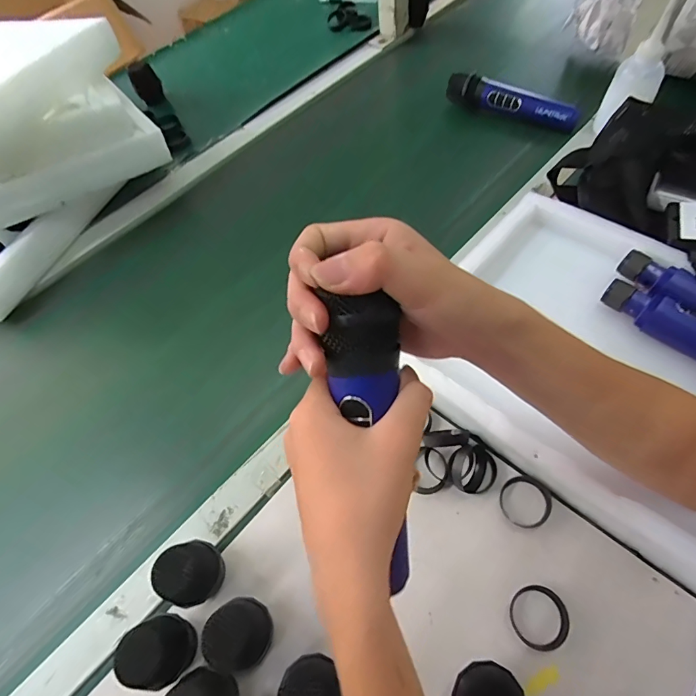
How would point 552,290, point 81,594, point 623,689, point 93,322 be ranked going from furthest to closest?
point 93,322 → point 552,290 → point 81,594 → point 623,689

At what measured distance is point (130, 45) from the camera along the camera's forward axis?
6.249 feet

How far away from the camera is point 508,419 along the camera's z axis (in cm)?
37.5

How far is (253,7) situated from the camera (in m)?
1.011

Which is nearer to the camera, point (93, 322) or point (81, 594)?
point (81, 594)

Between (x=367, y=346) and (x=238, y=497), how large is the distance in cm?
26.6

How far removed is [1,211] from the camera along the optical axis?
0.573 meters

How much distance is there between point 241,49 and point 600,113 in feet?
2.260

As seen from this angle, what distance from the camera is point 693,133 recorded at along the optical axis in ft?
1.598

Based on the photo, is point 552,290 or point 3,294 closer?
point 552,290

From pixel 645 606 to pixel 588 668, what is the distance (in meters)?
0.067

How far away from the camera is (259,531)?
39.6cm

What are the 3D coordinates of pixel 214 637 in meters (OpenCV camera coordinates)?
(-0.096, 0.212, 0.316)

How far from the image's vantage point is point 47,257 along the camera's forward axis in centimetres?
60.8

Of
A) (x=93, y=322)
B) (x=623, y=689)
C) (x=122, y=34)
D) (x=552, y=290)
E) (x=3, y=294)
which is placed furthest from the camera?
(x=122, y=34)

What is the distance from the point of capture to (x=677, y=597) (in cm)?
32.3

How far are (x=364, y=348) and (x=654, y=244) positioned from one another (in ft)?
1.306

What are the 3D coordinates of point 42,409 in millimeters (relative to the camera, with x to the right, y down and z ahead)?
(-373, 78, 554)

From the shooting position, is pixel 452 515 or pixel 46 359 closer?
pixel 452 515

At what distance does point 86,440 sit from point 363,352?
18.39 inches

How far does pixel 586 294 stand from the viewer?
476 millimetres

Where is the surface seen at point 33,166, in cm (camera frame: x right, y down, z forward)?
(-38.6, -22.2, 56.8)

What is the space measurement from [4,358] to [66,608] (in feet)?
1.093
